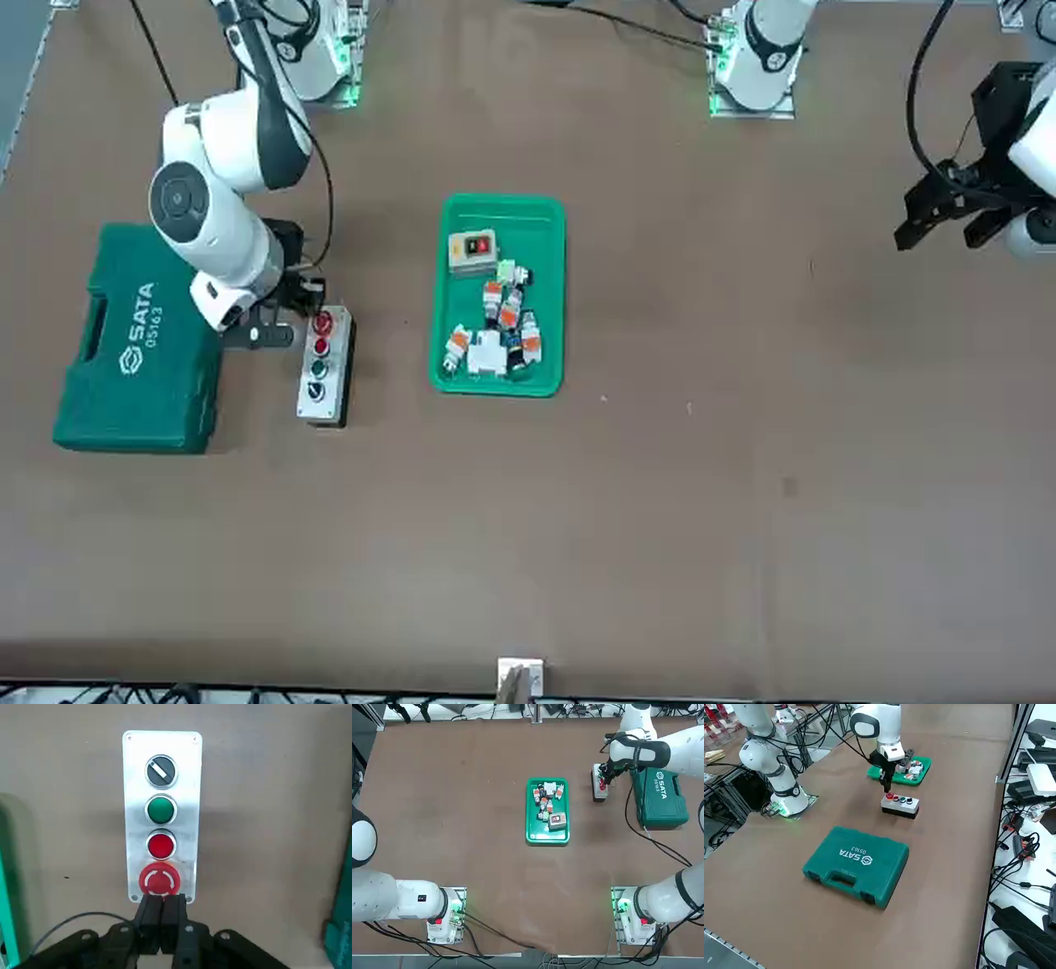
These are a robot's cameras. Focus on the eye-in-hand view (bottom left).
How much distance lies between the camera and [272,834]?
10.82 inches

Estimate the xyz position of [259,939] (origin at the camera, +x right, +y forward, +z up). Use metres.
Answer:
(0.122, 0.316, -0.151)

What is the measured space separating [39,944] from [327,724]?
1.567 ft

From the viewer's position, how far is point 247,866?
28.6 centimetres

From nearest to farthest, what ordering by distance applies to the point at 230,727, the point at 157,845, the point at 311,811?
the point at 157,845, the point at 230,727, the point at 311,811

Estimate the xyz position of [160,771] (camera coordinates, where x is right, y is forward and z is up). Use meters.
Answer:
(-0.014, 0.177, 0.055)

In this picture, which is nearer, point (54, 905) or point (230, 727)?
point (230, 727)

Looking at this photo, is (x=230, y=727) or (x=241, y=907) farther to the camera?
(x=241, y=907)

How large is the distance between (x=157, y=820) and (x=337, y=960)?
0.307 m

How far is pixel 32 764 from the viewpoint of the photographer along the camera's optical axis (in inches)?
10.10

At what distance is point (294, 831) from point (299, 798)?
41 millimetres

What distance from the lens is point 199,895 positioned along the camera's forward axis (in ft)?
0.979

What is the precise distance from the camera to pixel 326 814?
268mm

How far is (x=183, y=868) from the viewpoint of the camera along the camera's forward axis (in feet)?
0.699

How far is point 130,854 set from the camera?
0.688ft

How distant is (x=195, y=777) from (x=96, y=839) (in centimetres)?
16.1

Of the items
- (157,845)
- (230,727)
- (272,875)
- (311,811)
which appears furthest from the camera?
(272,875)

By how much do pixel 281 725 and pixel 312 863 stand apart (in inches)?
7.05

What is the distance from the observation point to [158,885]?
0.196 meters

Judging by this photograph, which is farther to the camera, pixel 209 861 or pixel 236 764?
pixel 209 861

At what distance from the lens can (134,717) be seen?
0.795 ft

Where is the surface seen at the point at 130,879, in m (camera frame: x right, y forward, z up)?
(-0.047, 0.217, -0.041)

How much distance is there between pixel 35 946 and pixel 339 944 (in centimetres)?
43.2
